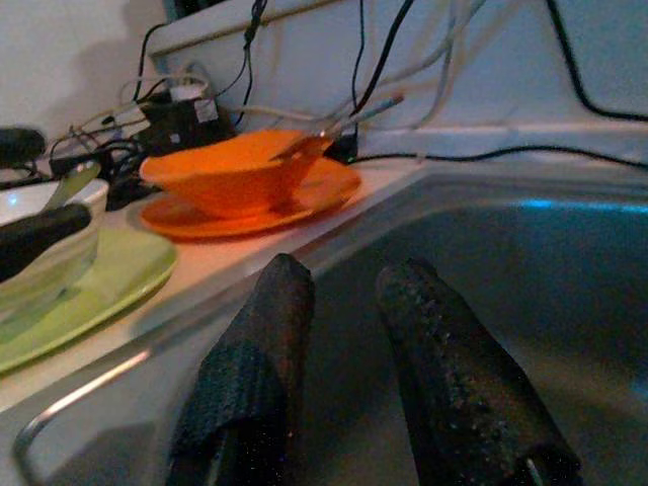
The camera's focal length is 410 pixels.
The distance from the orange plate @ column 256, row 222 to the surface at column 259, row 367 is 0.302 metres.
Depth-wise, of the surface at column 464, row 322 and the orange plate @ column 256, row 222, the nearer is the surface at column 464, row 322.
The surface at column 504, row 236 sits 0.329 metres from the camera.
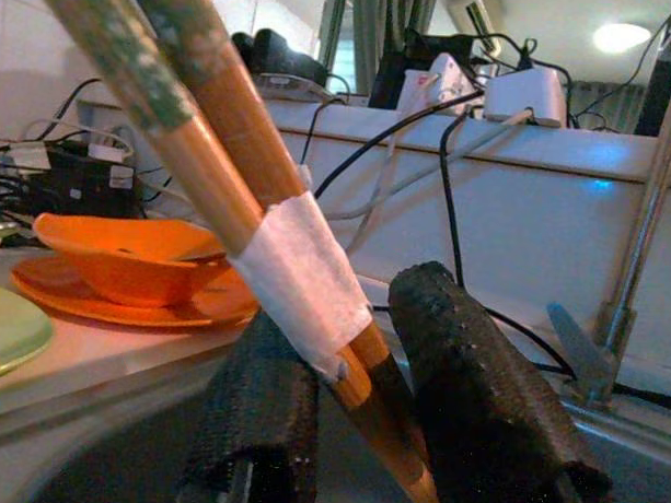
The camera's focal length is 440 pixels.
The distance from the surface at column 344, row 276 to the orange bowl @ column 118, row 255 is 0.306 metres.
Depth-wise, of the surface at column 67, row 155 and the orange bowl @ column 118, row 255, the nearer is the orange bowl @ column 118, row 255.
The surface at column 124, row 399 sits 0.251 metres from the camera.
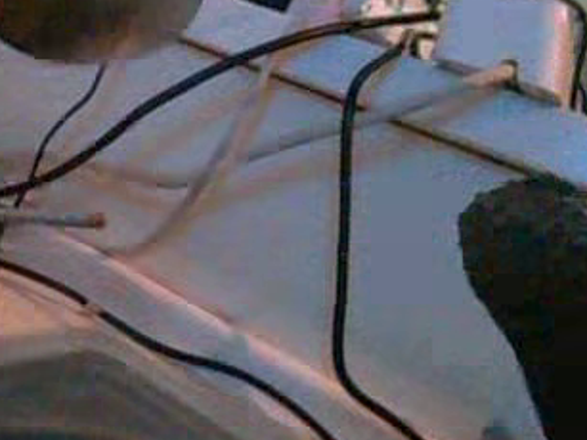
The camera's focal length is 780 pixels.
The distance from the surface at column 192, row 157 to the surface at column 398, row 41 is 0.151 metres.
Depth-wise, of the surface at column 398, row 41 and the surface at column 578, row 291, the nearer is the surface at column 578, row 291.
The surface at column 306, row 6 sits 0.527 metres from the camera.
